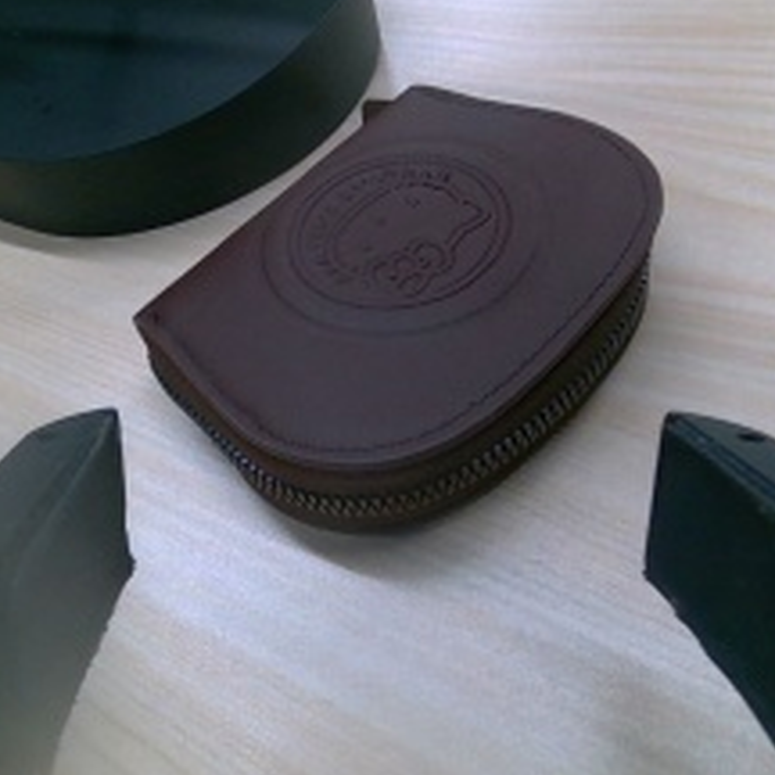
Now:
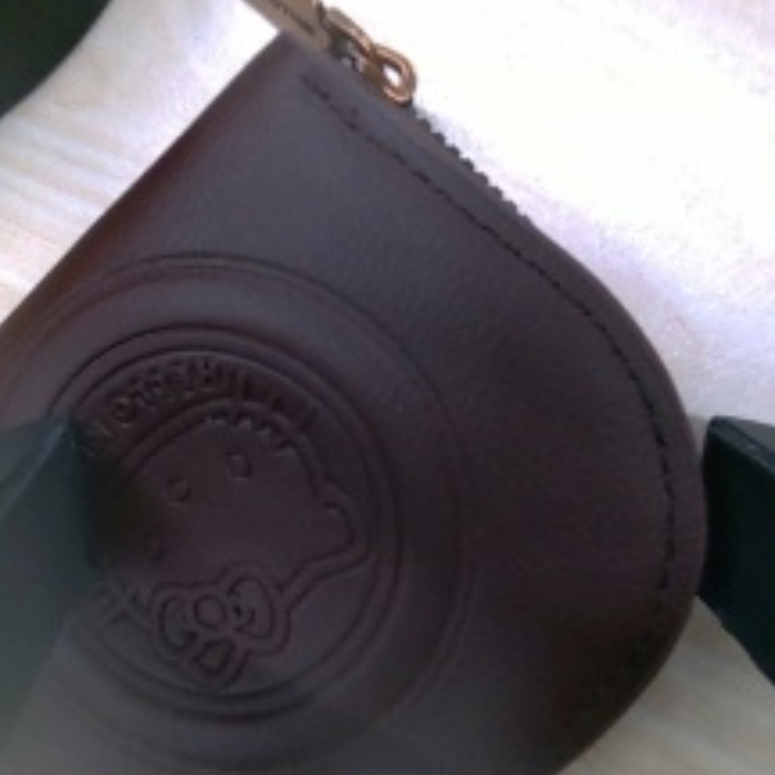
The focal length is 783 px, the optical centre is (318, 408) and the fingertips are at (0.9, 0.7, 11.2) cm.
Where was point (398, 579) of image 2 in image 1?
[512, 223]
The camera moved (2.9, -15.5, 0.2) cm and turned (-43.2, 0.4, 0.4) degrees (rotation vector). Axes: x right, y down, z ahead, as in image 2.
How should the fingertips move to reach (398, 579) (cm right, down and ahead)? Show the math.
Same point in image 1: (512, 223)
Lens distortion: small
With the camera's turn undone = (512, 223) rotated by (43.2, -0.4, -0.4) degrees = (646, -776)
Disparity in y = -776 - 579 = -1355 px
Pixels from centre = -776 - 408 = -1184 px
Depth = (focal length * move down - pixels from centre * move ahead) / disparity = (783 * (-15.5) - (-1184) * 0.2) / (-1355) = (-12136.5 - (-236.8)) / (-1355) = -11899.7 / (-1355) = 8.8 cm
Right of the camera = (x - centre x) * depth / focal length = (398 - 318) * 8.8 / 783 = 0.9 cm
Down from the camera = (y - centre y) * depth / focal length = (579 - 408) * 8.8 / 783 = 1.9 cm
Offset = (right, down, depth) - fingertips = (0.9, 1.9, 8.8) - (0.9, 0.7, 11.2) = (0.0, 1.2, -2.4) cm
Between the fingers? maybe
